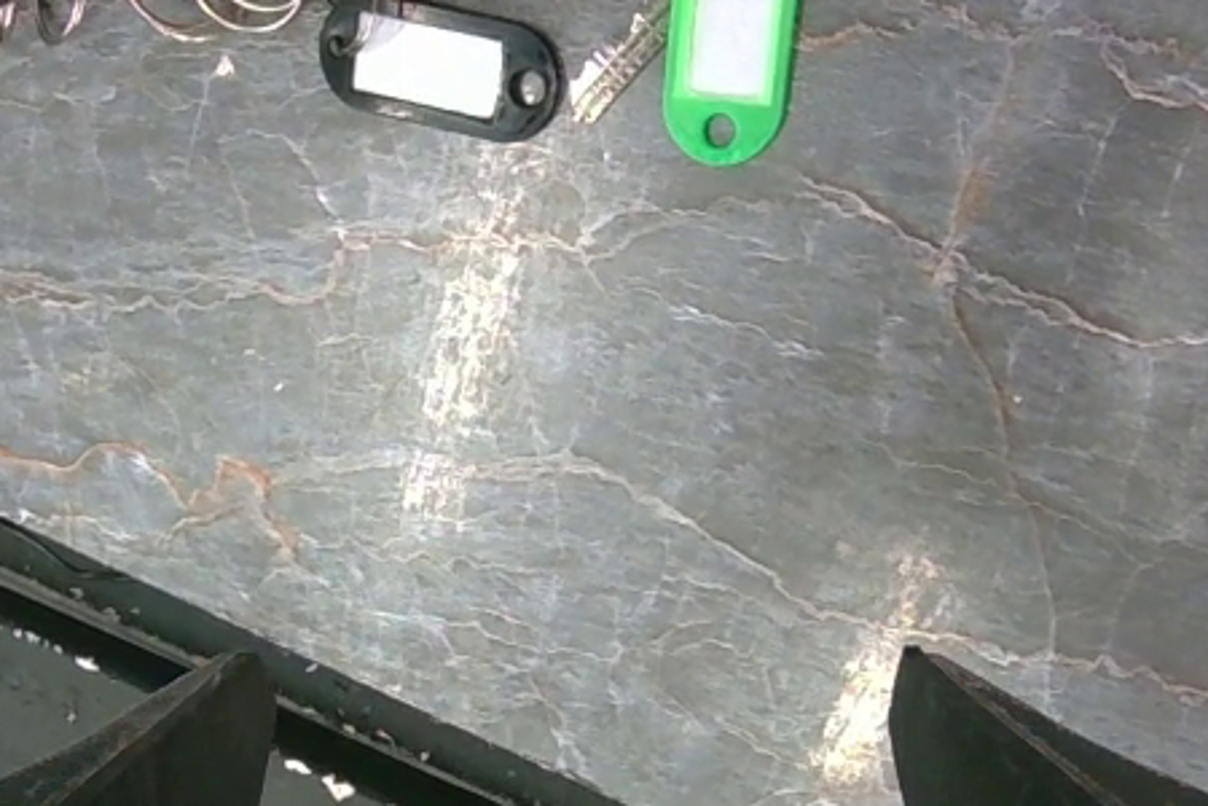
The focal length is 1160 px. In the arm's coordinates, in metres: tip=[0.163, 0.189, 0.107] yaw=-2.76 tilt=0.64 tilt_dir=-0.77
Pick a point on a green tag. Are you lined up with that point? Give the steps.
Green tag: pixel (712, 25)
Spot straight below the gripper: (718, 490)
Gap right in the image ~ -0.001 m
Gap up in the image ~ 0.088 m
Image right, in the arm's axes = (cos(yaw), sin(yaw)) = (cos(-2.76), sin(-2.76)) = (-0.928, -0.372)
Image up, in the arm's axes = (-sin(yaw), cos(yaw)) = (0.372, -0.928)
Move = gap right * image right + gap up * image up = -0.001 * (-0.928, -0.372) + 0.088 * (0.372, -0.928) = (0.034, -0.081) m
Goal = tip + move = (0.163, 0.189) + (0.034, -0.081) = (0.197, 0.108) m
Length of the move = sqrt(0.034**2 + (-0.081)**2) = 0.088 m
Lined up (within 0.02 m)? 0.088 >= 0.02, so no
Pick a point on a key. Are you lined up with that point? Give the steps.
Key: pixel (610, 73)
Spot straight below the gripper: (718, 490)
Gap right in the image ~ -0.021 m
Gap up in the image ~ 0.081 m
Image right, in the arm's axes = (cos(yaw), sin(yaw)) = (cos(-2.76), sin(-2.76)) = (-0.928, -0.372)
Image up, in the arm's axes = (-sin(yaw), cos(yaw)) = (0.372, -0.928)
Move = gap right * image right + gap up * image up = -0.021 * (-0.928, -0.372) + 0.081 * (0.372, -0.928) = (0.050, -0.067) m
Goal = tip + move = (0.163, 0.189) + (0.050, -0.067) = (0.213, 0.122) m
Length of the move = sqrt(0.050**2 + (-0.067)**2) = 0.084 m
Lined up (within 0.02 m)? 0.084 >= 0.02, so no
